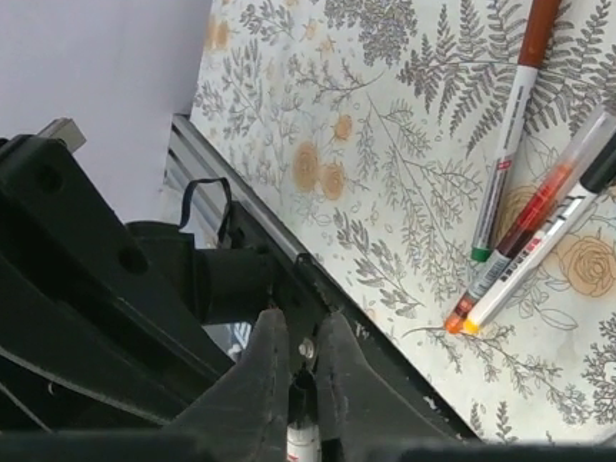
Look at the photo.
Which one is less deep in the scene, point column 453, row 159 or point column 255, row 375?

Point column 255, row 375.

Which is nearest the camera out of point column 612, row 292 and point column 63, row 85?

Point column 612, row 292.

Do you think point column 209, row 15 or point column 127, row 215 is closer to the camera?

Point column 209, row 15.

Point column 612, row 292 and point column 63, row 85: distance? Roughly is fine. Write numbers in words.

Five hundred ninety-five millimetres.

